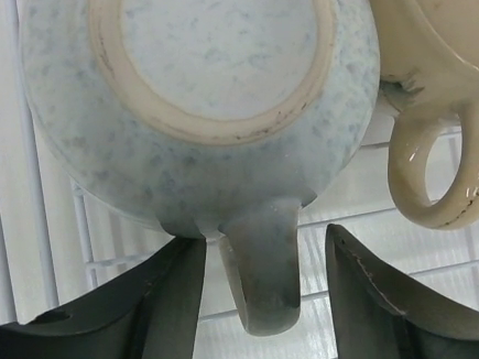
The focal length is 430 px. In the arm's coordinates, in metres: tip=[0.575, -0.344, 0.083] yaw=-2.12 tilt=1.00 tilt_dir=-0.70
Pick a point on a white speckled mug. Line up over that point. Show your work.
White speckled mug: pixel (200, 49)
Spot straight below the gripper: (263, 236)
Offset right in the picture: about -0.026 m
Offset up in the picture: about 0.044 m
Picture right, in the arm's axes = (cos(yaw), sin(yaw)) = (cos(-2.12), sin(-2.12)) = (-0.522, -0.853)
Picture up, in the arm's axes = (-sin(yaw), cos(yaw)) = (0.853, -0.522)
Move = offset right * picture right + offset up * picture up = -0.026 * (-0.522, -0.853) + 0.044 * (0.853, -0.522) = (0.051, -0.001) m
New position = tip + move = (0.575, -0.344) + (0.051, -0.001) = (0.626, -0.345) m
Length of the move = sqrt(0.051^2 + (-0.001)^2) = 0.051 m
Already lined up (within 0.02 m)? 0.051 >= 0.02, so no
